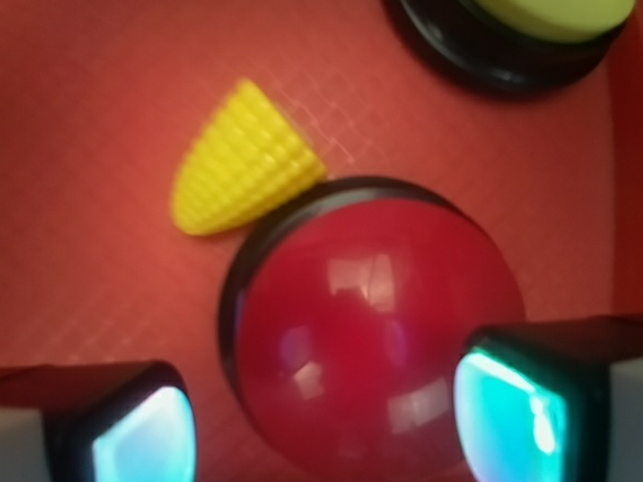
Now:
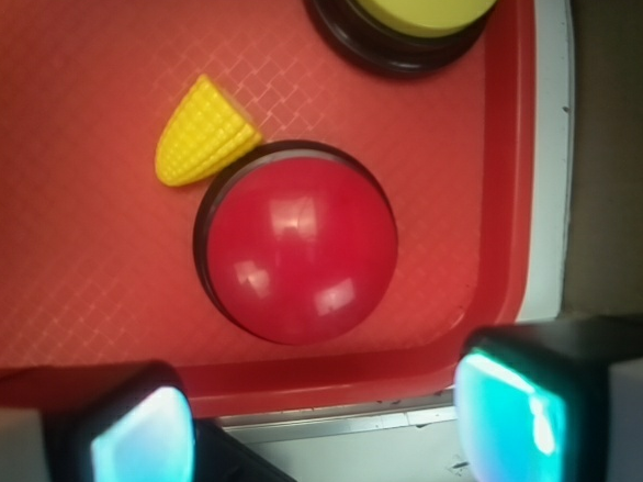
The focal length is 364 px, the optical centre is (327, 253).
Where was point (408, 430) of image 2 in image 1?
out of view
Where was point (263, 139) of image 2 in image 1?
[326, 174]
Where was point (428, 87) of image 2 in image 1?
[542, 112]
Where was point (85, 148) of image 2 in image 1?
[85, 180]
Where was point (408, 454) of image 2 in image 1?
out of view
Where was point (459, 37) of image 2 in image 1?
[589, 48]
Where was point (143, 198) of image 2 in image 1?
[155, 249]
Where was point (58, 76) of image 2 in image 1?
[61, 86]
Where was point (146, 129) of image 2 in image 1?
[167, 157]
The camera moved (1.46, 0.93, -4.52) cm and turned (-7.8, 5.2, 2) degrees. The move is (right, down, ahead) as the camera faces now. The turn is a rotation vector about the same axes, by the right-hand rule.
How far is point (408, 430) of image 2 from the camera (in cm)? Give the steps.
Match in image 1: out of view, so can't triangulate
Depth ≈ 20.4 cm
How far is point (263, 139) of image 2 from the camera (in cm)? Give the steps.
Match in image 1: (326, 174)
Lens distortion: small
Without the rotation = (326, 174) rotated by (7.8, -5.2, -2) degrees = (288, 120)
Shift in x = 288 - 263 = 25 px
Pixels from centre = 288 - 327 = -39 px
Depth = (focal length * move right - pixels from centre * move ahead) / shift = (364 * 1.46 - (-39) * (-4.52)) / 25 = (531.44 - 176.28) / 25 = 355.16 / 25 = 14.2 cm
